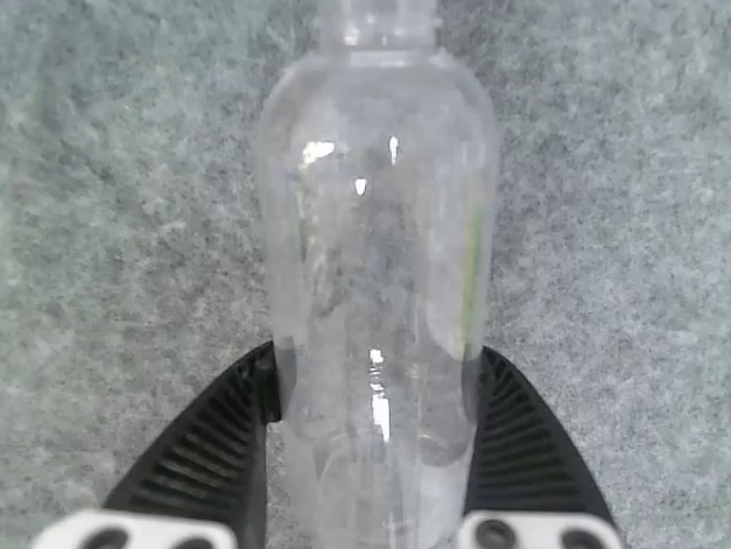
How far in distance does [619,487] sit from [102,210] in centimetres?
17.8

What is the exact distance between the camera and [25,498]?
150 mm

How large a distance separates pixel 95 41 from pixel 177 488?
0.369 feet

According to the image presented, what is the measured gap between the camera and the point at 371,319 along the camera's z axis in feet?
0.417

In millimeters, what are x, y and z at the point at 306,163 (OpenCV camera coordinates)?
(-13, -25, 118)

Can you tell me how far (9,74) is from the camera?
0.134 metres

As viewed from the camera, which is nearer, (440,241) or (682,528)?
(440,241)

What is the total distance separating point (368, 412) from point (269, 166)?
0.065 m

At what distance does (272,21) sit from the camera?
138 millimetres

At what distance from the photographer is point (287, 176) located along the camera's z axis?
12.0 centimetres

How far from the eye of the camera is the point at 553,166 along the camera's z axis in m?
0.153

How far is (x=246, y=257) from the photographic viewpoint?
0.147m

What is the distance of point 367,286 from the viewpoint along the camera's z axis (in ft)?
0.410

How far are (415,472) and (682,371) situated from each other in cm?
9.7

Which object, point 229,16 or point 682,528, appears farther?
point 682,528

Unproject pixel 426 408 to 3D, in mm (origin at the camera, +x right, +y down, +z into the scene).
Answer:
(15, 34, 132)

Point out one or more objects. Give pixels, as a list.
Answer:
- uncapped clear bottle (379, 227)
